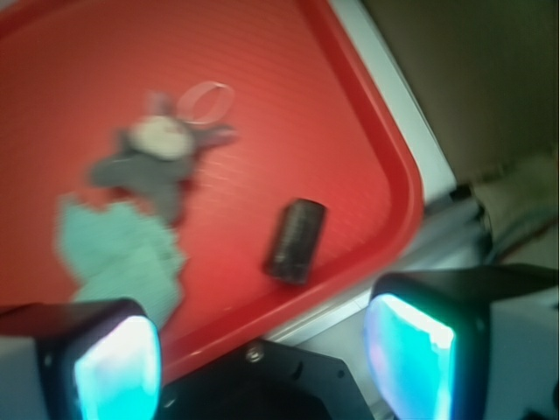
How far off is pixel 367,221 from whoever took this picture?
About 22.6 centimeters
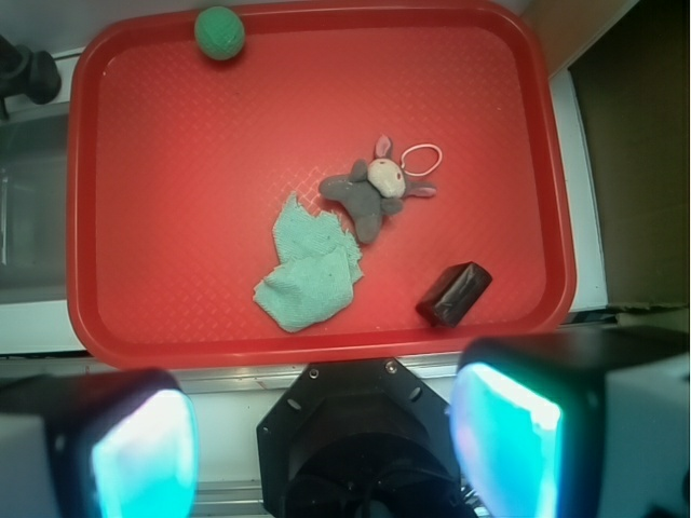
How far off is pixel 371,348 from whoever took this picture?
About 27.9 centimeters
